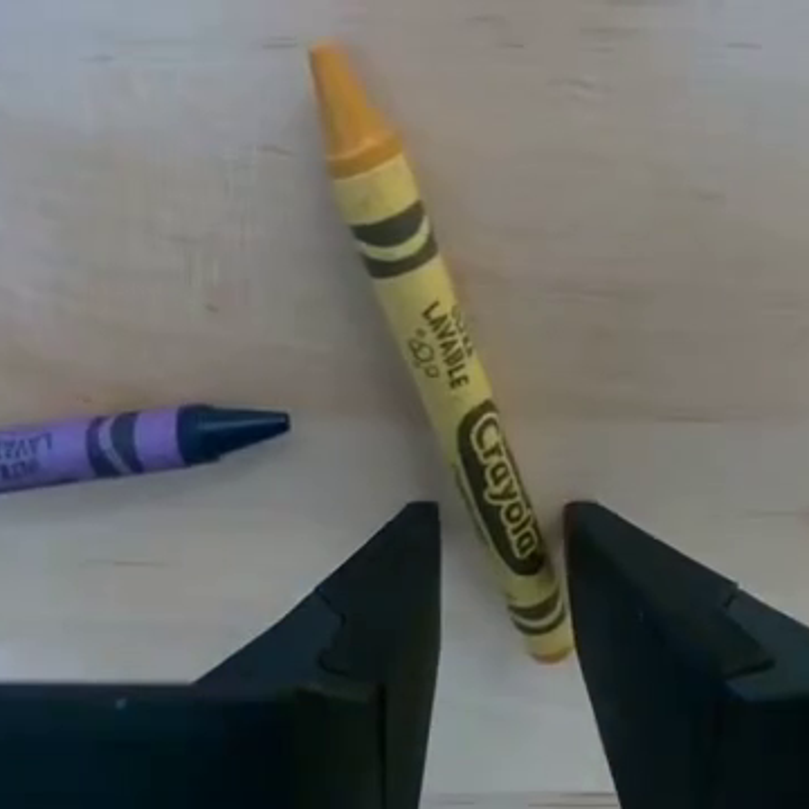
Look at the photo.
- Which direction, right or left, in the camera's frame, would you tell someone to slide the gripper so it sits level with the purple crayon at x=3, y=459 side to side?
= left
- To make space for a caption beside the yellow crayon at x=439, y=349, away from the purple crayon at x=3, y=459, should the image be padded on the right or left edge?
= right
